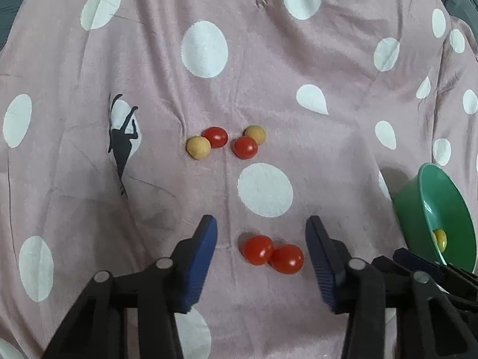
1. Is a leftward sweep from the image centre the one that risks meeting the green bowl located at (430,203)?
no
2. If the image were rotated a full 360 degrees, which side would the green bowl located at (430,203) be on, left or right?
right
